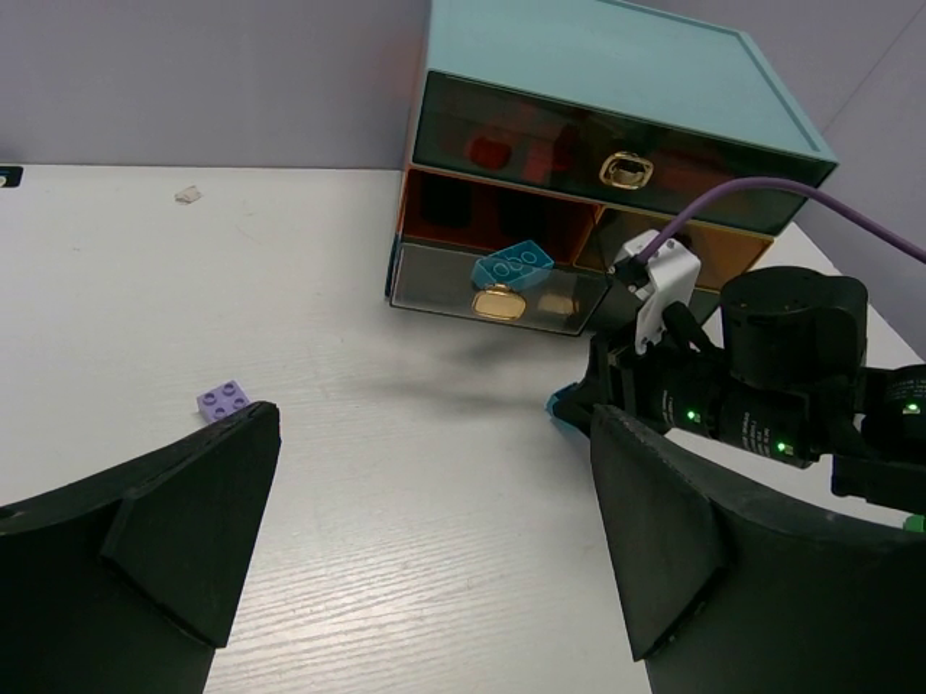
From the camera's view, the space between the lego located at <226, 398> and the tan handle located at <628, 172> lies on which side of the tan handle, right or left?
left

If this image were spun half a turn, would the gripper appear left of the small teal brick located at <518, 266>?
no

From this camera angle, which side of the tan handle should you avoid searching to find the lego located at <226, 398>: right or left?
right

